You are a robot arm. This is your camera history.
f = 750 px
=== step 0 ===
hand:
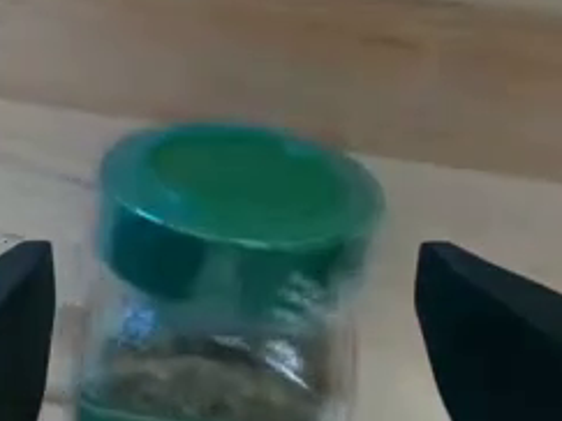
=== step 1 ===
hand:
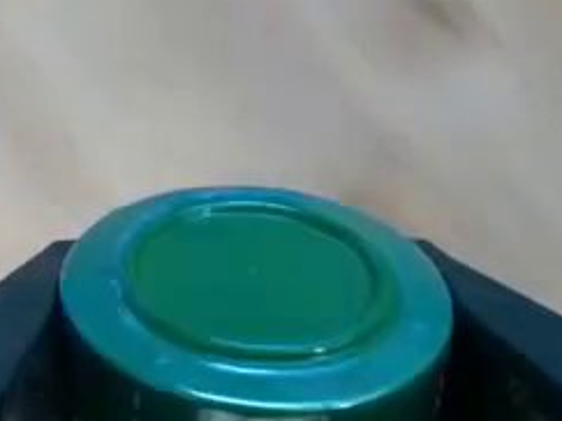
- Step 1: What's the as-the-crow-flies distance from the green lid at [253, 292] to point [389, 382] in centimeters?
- Approx. 2 cm.
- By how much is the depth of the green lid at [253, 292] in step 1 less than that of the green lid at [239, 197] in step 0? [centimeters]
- 3 cm.
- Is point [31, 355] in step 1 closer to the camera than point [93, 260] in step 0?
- Yes.
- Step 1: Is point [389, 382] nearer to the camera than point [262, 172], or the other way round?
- Point [389, 382].
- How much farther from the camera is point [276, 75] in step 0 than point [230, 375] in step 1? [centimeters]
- 6 cm.
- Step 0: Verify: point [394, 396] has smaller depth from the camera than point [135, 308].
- No.
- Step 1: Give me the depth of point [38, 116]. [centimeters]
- Approx. 23 cm.
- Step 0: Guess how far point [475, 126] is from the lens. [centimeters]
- Approx. 14 cm.
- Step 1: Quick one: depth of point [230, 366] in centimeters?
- Approx. 8 cm.
